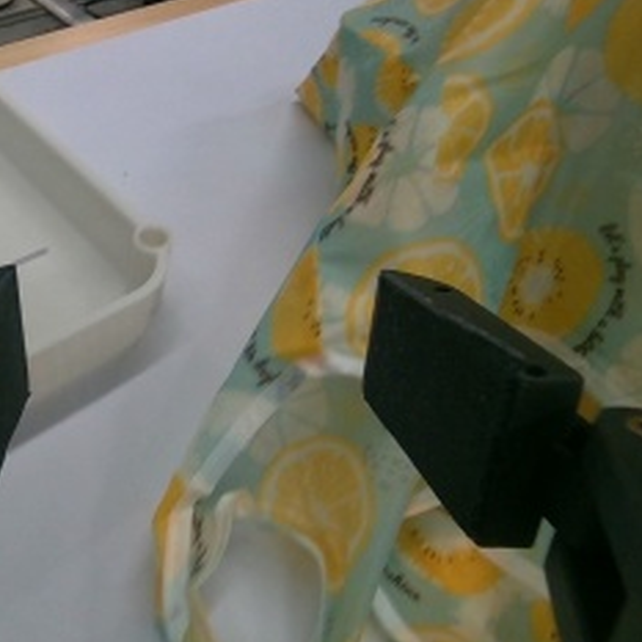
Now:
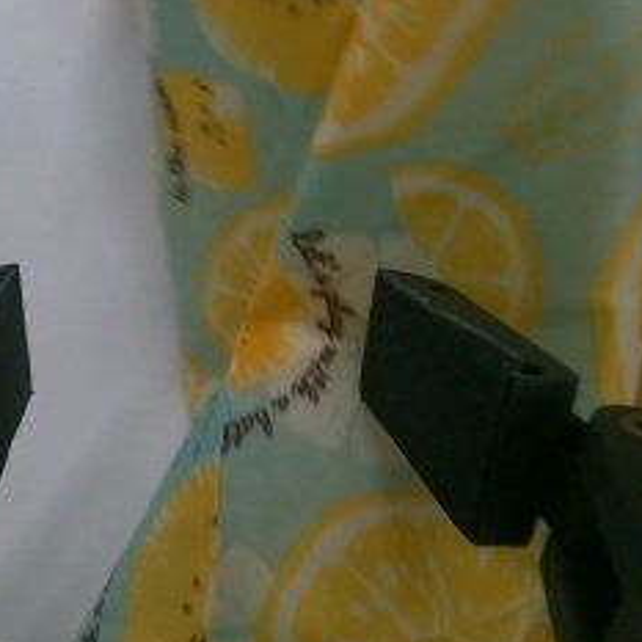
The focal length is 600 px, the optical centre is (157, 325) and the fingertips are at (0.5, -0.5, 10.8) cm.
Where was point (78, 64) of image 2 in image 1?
[278, 143]
